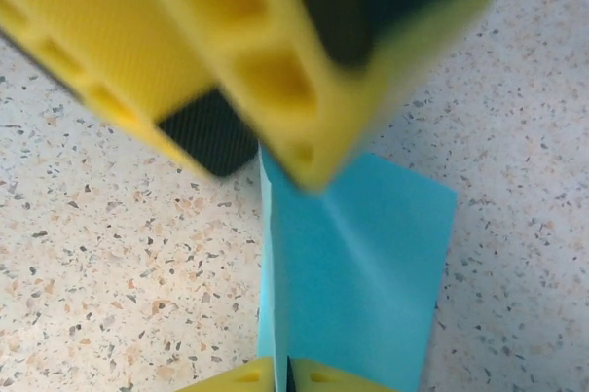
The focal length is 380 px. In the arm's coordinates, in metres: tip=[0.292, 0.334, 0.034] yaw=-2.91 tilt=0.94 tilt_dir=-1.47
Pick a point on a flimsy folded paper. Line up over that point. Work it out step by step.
Flimsy folded paper: at (360, 261)
Where the gripper would land: (269, 387)
Error right in the image ≈ 0.032 m
Error up in the image ≈ 0.043 m
Image right, in the arm's axes = (cos(yaw), sin(yaw)) = (cos(-2.91), sin(-2.91)) = (-0.973, -0.230)
Image up, in the arm's axes = (-sin(yaw), cos(yaw)) = (0.230, -0.973)
Move = error right × image right + error up × image up = 0.032 × (-0.973, -0.230) + 0.043 × (0.230, -0.973) = (-0.021, -0.049) m
Goal = tip + move = (0.292, 0.334) + (-0.021, -0.049) = (0.271, 0.285) m
Length of the move = √((-0.021)² + (-0.049)²) = 0.053 m
Lined up before moving (within 0.02 m)? 0.053 ≥ 0.02, so no
